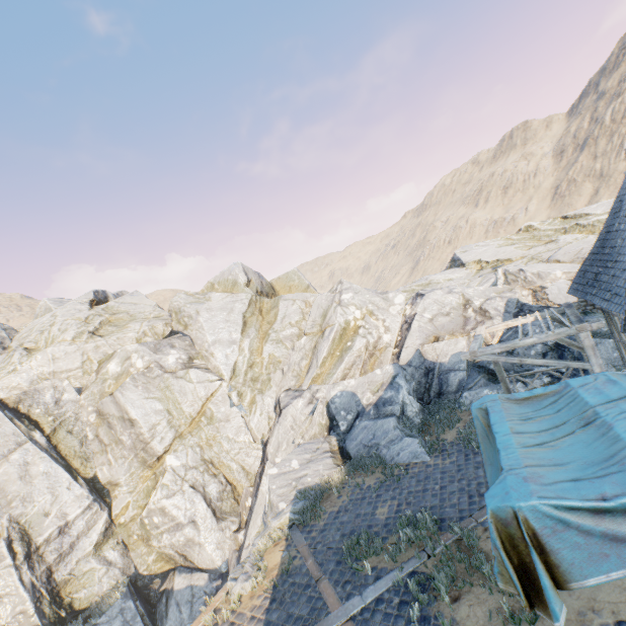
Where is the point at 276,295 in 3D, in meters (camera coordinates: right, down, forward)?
(-3.44, -1.63, 30.28)

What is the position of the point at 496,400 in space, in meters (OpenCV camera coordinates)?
(3.57, 1.70, 6.26)

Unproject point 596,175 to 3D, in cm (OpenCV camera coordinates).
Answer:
(4888, -2364, 5601)

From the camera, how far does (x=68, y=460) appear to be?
19.9 metres

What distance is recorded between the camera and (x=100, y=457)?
66.5 ft

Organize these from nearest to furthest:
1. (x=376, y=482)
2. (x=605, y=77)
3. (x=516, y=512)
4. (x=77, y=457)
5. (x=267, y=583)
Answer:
(x=516, y=512), (x=267, y=583), (x=376, y=482), (x=77, y=457), (x=605, y=77)

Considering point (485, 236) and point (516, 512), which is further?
point (485, 236)

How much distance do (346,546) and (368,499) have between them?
1998mm

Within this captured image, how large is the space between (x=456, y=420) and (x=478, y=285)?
13646mm

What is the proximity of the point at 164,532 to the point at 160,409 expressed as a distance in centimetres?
675

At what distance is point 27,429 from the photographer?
775 inches

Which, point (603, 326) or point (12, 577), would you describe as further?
point (12, 577)

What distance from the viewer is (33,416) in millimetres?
20636

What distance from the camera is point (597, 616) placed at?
500 centimetres

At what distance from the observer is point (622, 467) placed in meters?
3.69

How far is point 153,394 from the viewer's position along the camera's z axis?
68.6 feet

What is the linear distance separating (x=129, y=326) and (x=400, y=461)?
2252cm

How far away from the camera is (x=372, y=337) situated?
18506mm

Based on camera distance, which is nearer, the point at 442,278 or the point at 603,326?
the point at 603,326

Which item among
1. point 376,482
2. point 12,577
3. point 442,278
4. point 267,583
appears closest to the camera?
point 267,583

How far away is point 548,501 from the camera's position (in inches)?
141

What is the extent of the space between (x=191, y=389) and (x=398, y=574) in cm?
1708

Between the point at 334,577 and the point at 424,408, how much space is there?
26.8ft
